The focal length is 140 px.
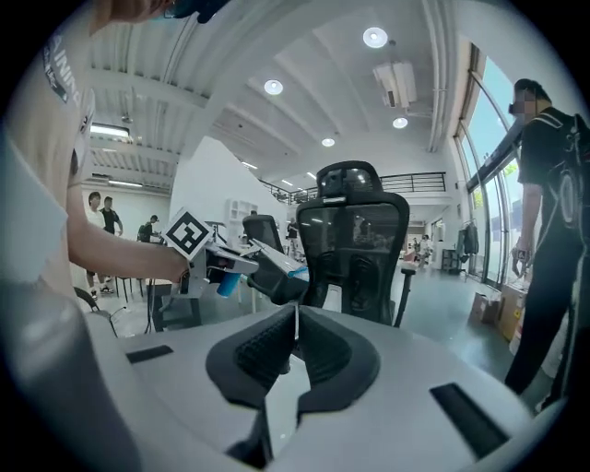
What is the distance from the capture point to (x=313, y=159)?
6.326 m

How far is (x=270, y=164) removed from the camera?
7136mm

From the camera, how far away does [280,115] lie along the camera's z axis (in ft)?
15.317

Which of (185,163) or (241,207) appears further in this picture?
(241,207)

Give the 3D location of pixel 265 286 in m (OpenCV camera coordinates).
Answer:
(-0.250, 0.371, 1.005)

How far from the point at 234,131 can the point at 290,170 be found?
3335 millimetres

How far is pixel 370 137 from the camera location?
473.5 centimetres

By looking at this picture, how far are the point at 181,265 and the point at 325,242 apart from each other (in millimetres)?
561

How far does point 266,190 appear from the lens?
4960 mm

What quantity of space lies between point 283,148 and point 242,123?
234.1 centimetres

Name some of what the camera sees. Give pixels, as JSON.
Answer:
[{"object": "squeegee", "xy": [298, 273]}]

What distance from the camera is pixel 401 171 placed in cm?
438.7

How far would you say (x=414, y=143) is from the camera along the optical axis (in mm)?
3782

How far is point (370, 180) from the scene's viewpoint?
0.510 metres

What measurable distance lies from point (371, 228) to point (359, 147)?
6415 millimetres

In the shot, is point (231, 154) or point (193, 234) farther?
point (231, 154)

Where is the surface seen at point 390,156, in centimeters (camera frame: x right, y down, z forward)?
(365.2, -321.0, 448.6)

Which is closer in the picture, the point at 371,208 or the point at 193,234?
the point at 193,234
